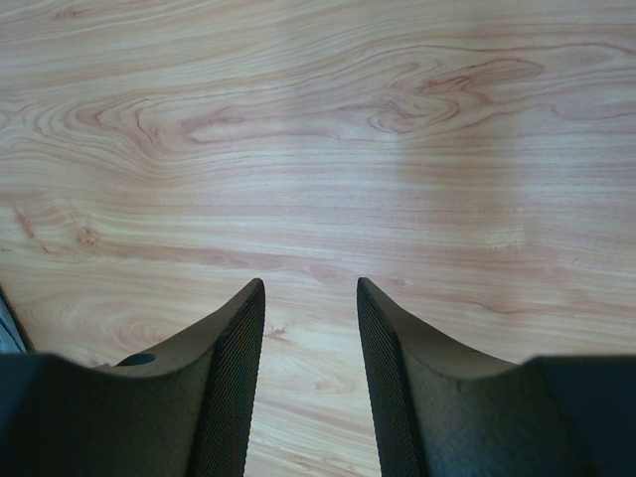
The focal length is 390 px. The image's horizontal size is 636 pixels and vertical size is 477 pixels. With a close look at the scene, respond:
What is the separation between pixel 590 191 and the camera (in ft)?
0.587

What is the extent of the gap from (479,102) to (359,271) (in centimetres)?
11.8

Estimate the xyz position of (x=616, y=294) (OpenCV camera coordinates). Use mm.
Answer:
(153, 29, 192)

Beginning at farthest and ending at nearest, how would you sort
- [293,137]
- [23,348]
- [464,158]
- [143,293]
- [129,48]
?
[23,348] → [143,293] → [129,48] → [293,137] → [464,158]

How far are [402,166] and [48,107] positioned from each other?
28.0 centimetres

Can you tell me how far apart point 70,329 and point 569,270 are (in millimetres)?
468

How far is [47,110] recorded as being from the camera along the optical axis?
0.988ft

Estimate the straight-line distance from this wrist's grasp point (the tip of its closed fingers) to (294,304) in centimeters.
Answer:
13.3

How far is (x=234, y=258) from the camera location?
11.16 inches

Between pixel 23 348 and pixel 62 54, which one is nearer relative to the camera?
pixel 62 54

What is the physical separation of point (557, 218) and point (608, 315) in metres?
0.060

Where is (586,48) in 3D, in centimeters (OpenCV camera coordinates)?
(11.5, -7.9, 16.0)

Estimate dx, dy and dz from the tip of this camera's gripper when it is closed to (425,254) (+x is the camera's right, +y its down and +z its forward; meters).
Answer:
(0.066, -0.010, 0.075)

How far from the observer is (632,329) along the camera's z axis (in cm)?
19.5

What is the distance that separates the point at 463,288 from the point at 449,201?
0.175ft

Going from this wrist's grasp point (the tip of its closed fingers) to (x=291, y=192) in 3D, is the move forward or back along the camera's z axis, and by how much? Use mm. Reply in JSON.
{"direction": "forward", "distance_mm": 93}

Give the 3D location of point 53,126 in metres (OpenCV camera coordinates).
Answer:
(-0.209, -0.089, 0.306)

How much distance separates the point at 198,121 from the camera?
249mm

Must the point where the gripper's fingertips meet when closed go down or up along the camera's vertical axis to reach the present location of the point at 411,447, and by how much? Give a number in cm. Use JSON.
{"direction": "down", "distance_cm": 1.7}

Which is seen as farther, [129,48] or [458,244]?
[129,48]

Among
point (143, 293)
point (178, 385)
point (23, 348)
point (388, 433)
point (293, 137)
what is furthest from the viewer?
point (23, 348)

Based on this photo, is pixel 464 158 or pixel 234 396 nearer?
pixel 234 396

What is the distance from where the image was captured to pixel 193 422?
0.063 meters

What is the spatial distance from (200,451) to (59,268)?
39.2 centimetres

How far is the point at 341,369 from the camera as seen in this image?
0.285m

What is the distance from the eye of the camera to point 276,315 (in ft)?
0.948

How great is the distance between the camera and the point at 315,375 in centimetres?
29.8
